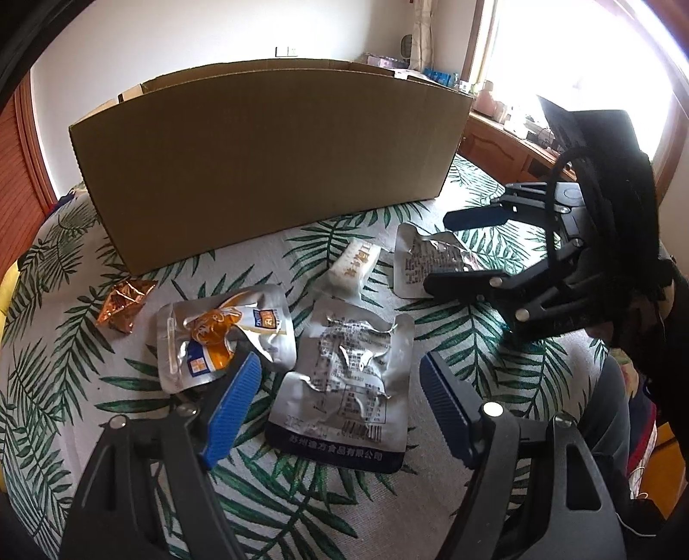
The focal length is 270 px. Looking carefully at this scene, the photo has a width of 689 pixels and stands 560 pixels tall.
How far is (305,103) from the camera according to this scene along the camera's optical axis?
0.415 feet

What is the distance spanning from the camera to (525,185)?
0.556 feet

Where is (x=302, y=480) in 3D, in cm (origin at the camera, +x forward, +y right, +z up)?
(9.7, -1.9, -8.9)

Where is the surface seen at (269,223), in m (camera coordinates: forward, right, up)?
(0.188, -0.055, 0.046)

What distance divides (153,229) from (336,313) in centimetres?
13.0

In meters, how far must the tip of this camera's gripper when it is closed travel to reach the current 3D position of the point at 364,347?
0.01

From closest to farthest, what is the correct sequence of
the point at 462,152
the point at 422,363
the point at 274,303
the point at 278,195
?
the point at 422,363 < the point at 274,303 < the point at 278,195 < the point at 462,152

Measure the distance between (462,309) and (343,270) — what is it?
89 mm

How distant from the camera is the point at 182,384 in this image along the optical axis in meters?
0.10

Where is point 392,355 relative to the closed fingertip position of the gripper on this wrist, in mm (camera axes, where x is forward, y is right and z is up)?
(2, 26, -1)

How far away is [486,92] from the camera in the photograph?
108.8cm

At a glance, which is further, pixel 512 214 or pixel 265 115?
pixel 512 214

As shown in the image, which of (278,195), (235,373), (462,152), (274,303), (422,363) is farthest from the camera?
(462,152)

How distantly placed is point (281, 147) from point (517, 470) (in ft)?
0.79

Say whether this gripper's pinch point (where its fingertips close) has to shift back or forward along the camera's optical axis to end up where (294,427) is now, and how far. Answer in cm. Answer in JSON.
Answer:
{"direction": "back", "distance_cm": 2.4}

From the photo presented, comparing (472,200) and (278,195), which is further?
(472,200)

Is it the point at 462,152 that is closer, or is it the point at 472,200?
the point at 472,200

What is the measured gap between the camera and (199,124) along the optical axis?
0.345ft

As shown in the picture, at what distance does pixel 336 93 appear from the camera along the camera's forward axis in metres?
0.13

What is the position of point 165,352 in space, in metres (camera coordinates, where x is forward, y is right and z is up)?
(0.117, -0.096, -0.036)

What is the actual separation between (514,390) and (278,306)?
15.9 centimetres

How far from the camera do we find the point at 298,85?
11.5 cm

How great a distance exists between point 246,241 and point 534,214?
217mm

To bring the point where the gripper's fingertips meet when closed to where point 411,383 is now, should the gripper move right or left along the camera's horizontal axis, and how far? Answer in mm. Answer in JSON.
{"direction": "right", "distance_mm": 38}

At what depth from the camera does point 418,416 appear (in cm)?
12.3

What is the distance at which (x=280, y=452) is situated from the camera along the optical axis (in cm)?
10.4

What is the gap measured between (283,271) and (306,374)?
0.08m
